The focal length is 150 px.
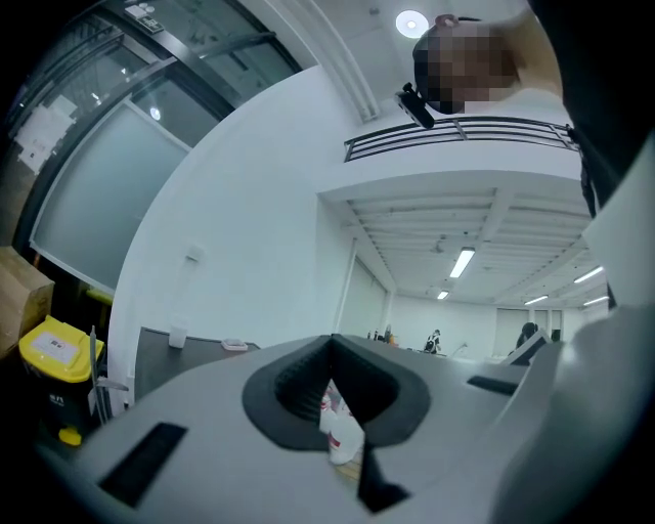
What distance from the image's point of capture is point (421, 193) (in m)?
1.47

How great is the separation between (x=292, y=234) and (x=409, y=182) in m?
1.13

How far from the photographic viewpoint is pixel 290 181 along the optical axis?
4.274 feet

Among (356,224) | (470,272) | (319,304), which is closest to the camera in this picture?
(319,304)

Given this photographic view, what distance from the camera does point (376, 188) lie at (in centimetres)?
133.7

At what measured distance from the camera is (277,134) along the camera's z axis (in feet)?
3.68

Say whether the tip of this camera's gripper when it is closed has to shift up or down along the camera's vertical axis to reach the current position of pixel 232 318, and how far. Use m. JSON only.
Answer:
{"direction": "down", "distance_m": 0.354}

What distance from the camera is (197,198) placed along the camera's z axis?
0.72 metres

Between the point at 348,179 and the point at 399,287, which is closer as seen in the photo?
the point at 348,179

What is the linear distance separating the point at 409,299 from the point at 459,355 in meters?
2.62

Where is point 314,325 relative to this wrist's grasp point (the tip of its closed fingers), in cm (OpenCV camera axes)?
(-16.4, 70.7, 160.3)

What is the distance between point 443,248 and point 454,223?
0.36 meters

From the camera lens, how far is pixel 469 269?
2.50 metres

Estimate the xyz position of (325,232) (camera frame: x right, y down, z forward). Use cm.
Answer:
(-2.6, -32.8, 180.5)

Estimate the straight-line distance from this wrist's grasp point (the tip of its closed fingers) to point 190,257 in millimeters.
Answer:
1015

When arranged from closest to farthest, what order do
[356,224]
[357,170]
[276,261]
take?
[276,261] → [357,170] → [356,224]

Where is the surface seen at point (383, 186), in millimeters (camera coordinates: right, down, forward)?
(502, -675, 1291)

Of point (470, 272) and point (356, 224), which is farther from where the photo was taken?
point (470, 272)

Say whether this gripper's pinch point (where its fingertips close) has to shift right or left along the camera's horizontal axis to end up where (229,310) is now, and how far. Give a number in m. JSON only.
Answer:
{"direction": "left", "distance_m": 0.682}

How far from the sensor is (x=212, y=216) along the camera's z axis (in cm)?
81.3

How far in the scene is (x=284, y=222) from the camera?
1.29m

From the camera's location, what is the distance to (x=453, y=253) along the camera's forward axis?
2274 millimetres

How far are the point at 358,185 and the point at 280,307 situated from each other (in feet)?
4.36

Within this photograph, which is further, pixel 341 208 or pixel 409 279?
pixel 409 279

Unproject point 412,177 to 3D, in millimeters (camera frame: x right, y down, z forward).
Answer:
(695, -682, 1089)

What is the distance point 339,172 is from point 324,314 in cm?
168.2

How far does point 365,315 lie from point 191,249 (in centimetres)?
356.7
